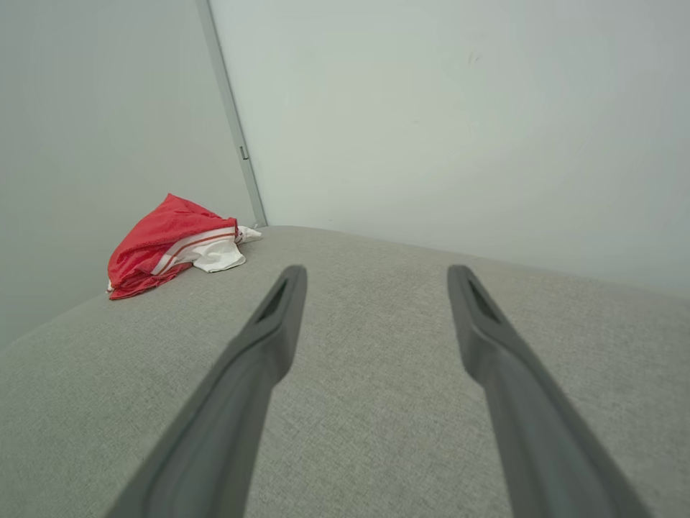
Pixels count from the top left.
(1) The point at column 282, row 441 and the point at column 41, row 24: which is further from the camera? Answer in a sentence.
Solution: I think the point at column 41, row 24.
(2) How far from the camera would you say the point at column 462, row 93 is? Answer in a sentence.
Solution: The camera is 0.565 m from the point at column 462, row 93.
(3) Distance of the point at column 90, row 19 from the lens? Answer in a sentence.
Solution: It's about 0.697 m away.
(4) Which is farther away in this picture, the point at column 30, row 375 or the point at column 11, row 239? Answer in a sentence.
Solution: The point at column 11, row 239 is the more distant one.
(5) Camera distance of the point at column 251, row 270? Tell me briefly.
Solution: 0.507 m, roughly.
